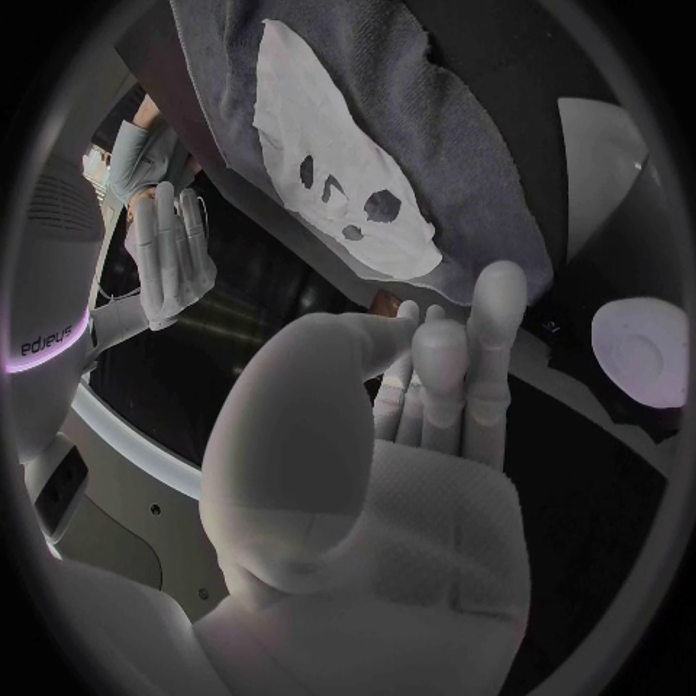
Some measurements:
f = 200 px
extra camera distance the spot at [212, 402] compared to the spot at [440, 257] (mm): 969
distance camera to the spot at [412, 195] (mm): 107
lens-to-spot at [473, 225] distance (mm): 94
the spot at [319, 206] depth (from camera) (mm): 203
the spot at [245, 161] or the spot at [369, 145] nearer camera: spot at [369, 145]
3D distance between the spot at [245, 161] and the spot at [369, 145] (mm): 210
